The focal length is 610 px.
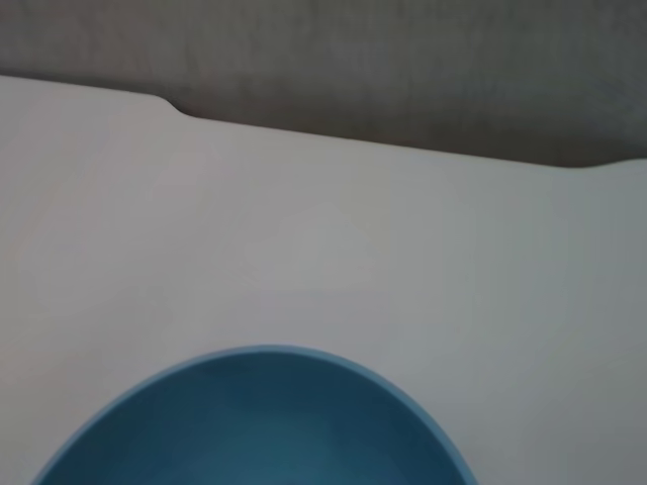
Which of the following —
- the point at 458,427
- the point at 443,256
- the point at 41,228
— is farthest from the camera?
the point at 41,228

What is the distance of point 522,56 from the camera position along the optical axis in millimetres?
434

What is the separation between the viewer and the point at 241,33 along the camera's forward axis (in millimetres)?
511

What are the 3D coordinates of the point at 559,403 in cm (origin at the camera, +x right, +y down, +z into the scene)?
(11.3, 7.9, 30.5)

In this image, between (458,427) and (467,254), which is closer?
(458,427)

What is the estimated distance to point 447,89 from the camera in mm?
472

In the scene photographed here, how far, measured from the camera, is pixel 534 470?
28.0 centimetres

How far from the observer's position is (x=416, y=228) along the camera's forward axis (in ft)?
1.354

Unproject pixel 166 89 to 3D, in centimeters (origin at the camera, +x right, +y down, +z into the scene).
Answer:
(-15.7, -14.8, 59.0)

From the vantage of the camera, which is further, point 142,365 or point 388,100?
point 388,100

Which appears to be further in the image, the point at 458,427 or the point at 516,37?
the point at 516,37

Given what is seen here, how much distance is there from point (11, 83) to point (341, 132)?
0.364 m

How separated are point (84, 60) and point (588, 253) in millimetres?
497

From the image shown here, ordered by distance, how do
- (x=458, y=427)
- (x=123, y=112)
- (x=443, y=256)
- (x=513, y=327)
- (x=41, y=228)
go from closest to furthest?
(x=458, y=427), (x=513, y=327), (x=443, y=256), (x=41, y=228), (x=123, y=112)

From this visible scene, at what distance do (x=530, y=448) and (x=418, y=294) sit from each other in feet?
0.362

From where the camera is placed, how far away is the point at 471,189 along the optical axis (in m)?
0.437

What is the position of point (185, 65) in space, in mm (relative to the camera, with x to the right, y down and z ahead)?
(-131, -162, 559)

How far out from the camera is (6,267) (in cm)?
42.5

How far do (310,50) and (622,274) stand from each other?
0.288m

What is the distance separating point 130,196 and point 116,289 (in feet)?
0.334

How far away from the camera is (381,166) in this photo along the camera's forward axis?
469 mm

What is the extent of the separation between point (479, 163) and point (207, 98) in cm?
26.6

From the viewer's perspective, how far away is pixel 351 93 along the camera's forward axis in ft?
1.666
